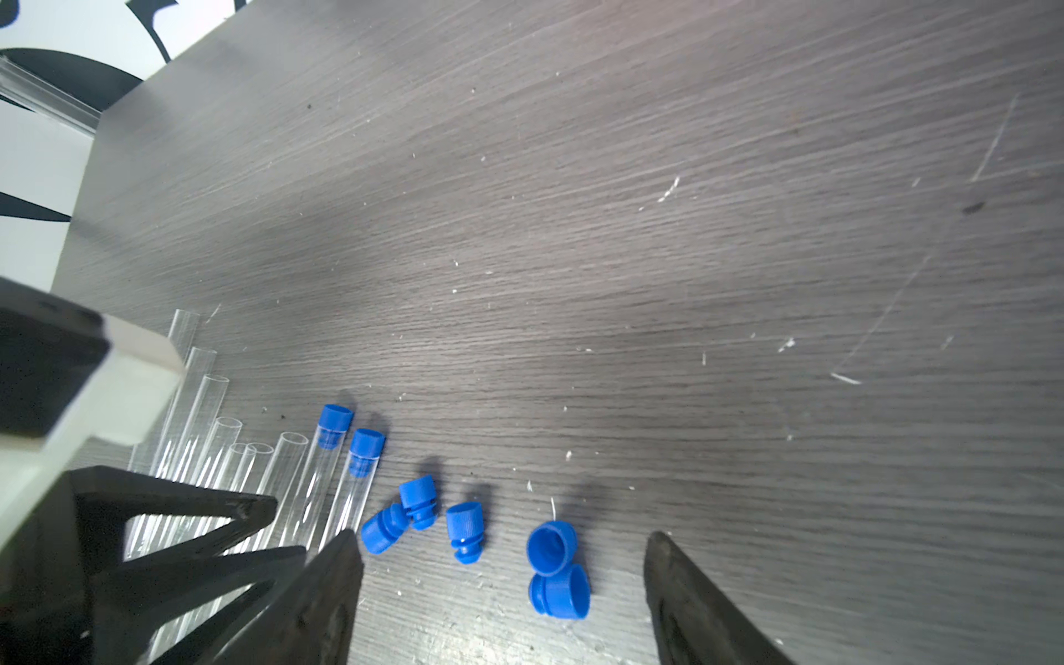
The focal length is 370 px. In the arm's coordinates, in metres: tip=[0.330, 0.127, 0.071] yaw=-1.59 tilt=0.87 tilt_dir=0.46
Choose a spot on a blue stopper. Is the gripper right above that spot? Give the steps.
Blue stopper: pixel (467, 513)
Going straight down, the gripper lands at: (588, 514)
Error right in the image ≈ -0.049 m
Error up in the image ≈ -0.001 m
Image right, in the arm's axes = (cos(yaw), sin(yaw)) = (cos(-1.59), sin(-1.59)) = (-0.019, -1.000)
Image up, in the arm's axes = (-sin(yaw), cos(yaw)) = (1.000, -0.019)
Move = error right × image right + error up × image up = -0.049 × (-0.019, -1.000) + (-0.001) × (1.000, -0.019) = (0.000, 0.049) m
Goal = tip + move = (0.330, 0.127) + (0.000, 0.049) = (0.330, 0.176) m
Distance to move = √(0.000² + 0.049²) = 0.049 m
Lined up (within 0.02 m)? 0.049 ≥ 0.02, so no
